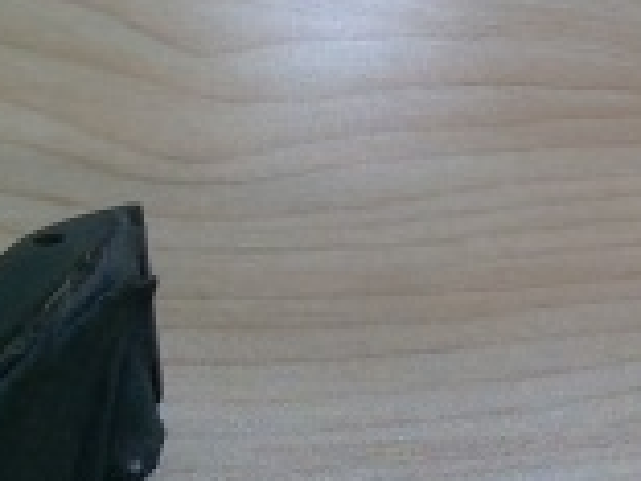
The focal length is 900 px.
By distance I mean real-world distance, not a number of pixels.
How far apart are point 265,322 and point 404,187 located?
0.121 ft

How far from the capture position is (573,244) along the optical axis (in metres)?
0.149

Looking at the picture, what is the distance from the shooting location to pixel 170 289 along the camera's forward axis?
0.414 ft

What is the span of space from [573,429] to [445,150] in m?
0.054

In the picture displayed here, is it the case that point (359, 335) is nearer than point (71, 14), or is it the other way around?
point (359, 335)

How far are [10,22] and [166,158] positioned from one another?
3.5cm

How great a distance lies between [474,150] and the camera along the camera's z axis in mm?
158

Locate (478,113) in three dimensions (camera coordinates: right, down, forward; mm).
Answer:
(30, -24, 164)

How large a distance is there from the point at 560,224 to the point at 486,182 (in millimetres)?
15

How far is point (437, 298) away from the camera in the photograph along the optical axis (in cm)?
13.6

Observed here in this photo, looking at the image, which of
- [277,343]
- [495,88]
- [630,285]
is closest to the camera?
[277,343]

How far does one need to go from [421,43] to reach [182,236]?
0.068 metres

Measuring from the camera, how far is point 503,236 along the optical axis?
14.6cm

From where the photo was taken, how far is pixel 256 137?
0.481 feet

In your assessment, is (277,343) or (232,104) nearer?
(277,343)

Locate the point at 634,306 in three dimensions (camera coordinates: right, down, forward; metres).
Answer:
(0.053, 0.011, 0.144)

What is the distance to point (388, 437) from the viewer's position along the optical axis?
0.391ft

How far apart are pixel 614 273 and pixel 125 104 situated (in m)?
0.084

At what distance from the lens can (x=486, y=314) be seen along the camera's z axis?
0.136 m

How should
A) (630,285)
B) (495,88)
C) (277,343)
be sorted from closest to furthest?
1. (277,343)
2. (630,285)
3. (495,88)

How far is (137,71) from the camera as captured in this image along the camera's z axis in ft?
0.489

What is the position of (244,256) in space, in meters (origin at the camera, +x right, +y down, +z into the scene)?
(-0.010, 0.002, 0.132)

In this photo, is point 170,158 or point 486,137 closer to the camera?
point 170,158
